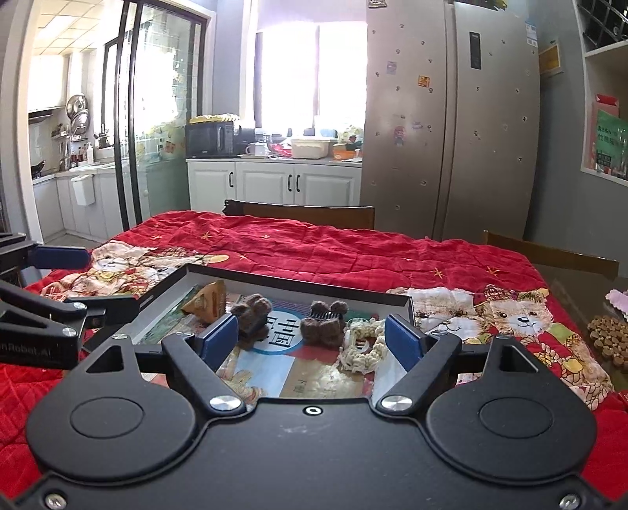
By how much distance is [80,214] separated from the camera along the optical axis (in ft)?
8.037

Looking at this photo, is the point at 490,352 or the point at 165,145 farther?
the point at 165,145

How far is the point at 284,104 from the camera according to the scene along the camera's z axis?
219.8 centimetres

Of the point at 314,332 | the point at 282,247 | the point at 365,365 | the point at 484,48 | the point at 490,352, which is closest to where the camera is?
the point at 490,352

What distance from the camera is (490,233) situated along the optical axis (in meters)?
0.642

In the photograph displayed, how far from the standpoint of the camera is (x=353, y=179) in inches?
70.11

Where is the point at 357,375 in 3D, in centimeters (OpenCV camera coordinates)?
(4.5, 12.7, 26.7)

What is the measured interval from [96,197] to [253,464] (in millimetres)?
3103

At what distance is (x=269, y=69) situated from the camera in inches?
83.33

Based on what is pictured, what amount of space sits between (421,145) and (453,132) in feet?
0.581

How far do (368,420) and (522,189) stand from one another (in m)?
1.573

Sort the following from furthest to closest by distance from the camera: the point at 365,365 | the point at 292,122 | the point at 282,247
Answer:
1. the point at 292,122
2. the point at 282,247
3. the point at 365,365

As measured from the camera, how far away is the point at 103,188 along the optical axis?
86.16 inches

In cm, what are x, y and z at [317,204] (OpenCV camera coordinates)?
(3.4, -27.4, 189.0)

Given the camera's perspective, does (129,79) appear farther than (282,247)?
Yes

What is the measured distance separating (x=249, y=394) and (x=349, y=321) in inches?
5.99

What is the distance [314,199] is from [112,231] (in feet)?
6.490

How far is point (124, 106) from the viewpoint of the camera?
1476 mm

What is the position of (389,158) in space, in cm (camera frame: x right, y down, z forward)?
(37.5, -43.0, 133.9)

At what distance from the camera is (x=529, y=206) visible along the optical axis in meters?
1.239

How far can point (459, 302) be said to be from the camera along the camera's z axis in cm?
38.3

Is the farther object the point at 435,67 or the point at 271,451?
the point at 435,67

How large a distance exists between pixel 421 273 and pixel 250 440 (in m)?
0.470
